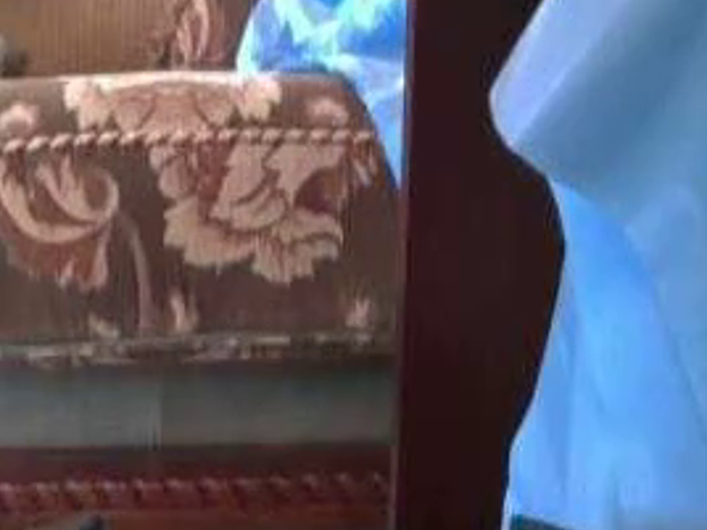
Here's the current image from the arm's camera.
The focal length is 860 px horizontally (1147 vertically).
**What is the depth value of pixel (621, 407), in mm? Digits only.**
228

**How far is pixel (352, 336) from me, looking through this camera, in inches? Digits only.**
35.8

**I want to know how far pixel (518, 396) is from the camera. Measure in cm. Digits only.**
61.9

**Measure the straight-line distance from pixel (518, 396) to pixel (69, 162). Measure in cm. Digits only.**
49.0

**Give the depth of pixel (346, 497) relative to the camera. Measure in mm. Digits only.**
1023

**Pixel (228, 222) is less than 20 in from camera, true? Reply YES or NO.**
NO

